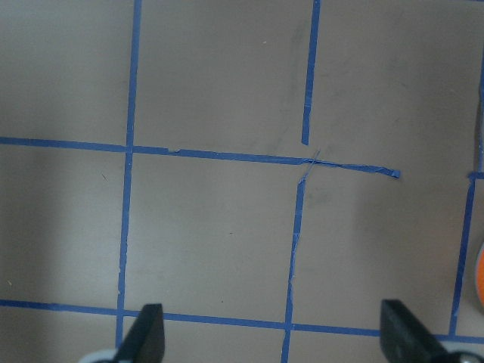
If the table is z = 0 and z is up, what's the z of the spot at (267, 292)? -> 0 inches.
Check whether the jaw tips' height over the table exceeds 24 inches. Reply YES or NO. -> NO.
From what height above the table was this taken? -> 19 inches.
